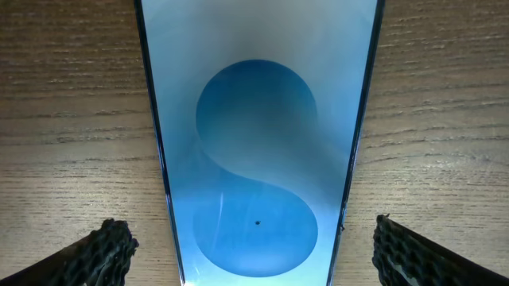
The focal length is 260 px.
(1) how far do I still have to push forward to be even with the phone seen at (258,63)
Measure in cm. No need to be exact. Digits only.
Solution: 2
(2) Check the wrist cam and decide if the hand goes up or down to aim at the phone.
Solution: up
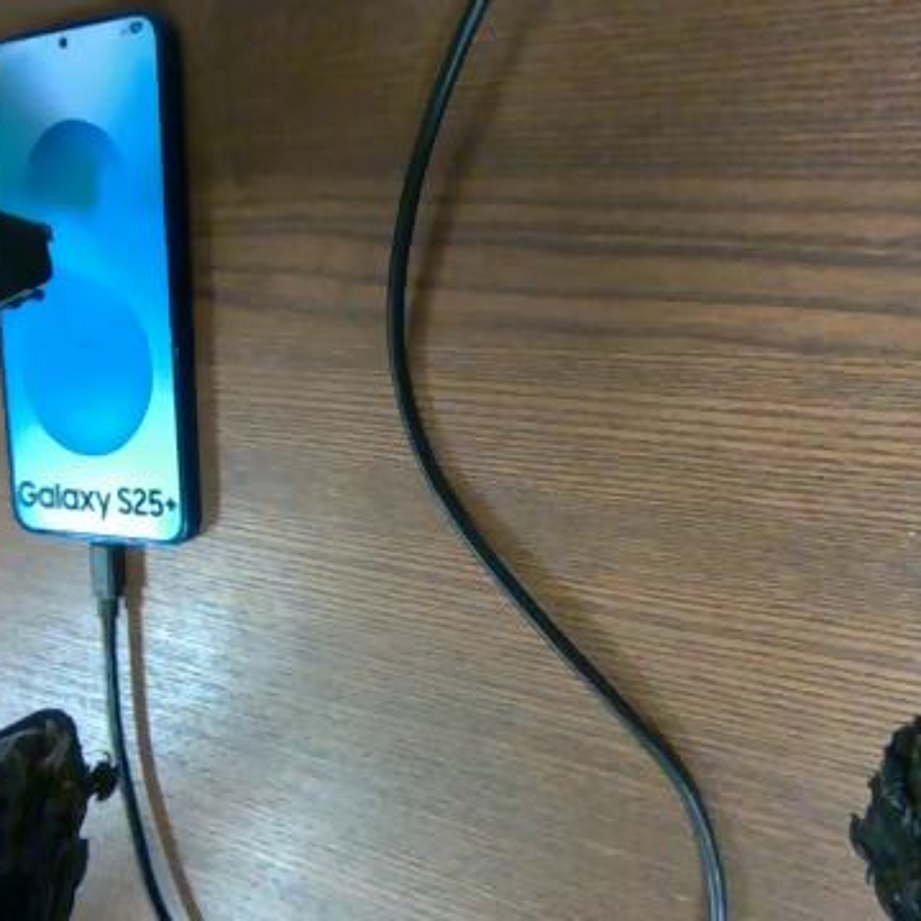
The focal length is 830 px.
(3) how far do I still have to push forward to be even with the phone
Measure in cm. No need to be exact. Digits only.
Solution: 21
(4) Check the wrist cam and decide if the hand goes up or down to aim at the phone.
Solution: up
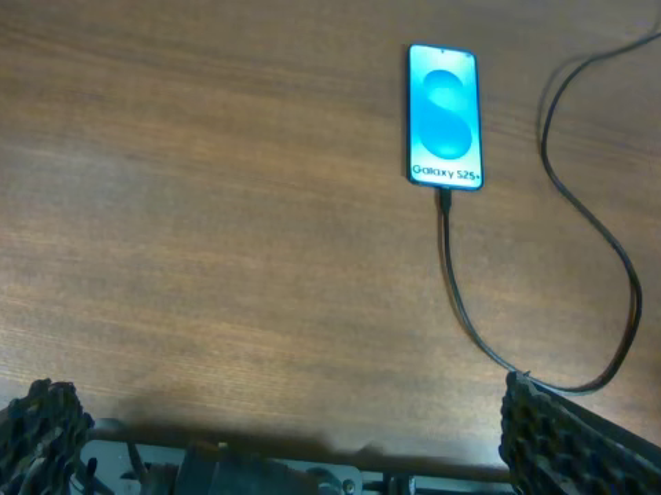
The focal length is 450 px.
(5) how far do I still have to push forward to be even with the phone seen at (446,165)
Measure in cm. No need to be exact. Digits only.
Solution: 35
